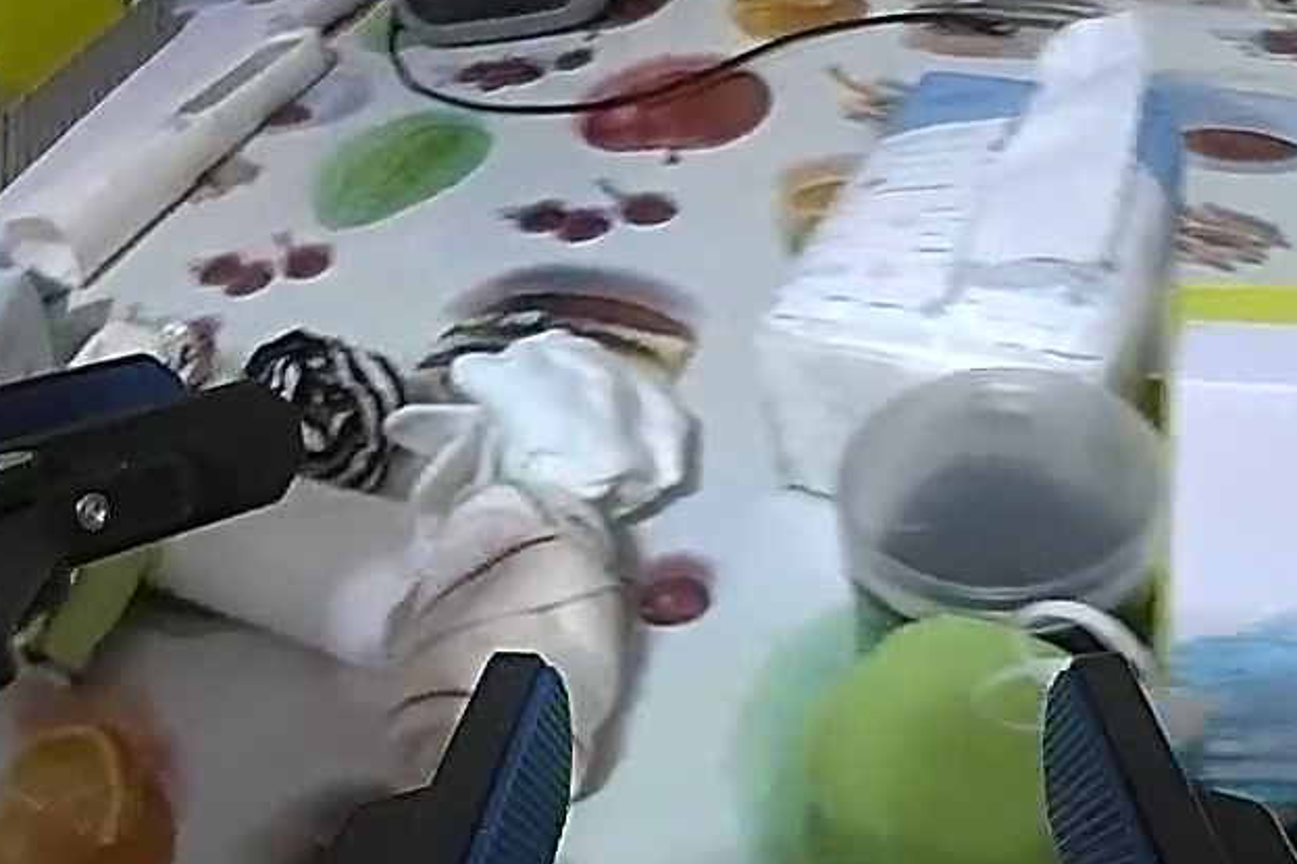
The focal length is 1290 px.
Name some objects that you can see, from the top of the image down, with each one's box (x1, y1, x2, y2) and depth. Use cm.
1. tissue pack: [758, 44, 1182, 495], 29.7 cm
2. clear plastic cup: [835, 369, 1164, 645], 25.7 cm

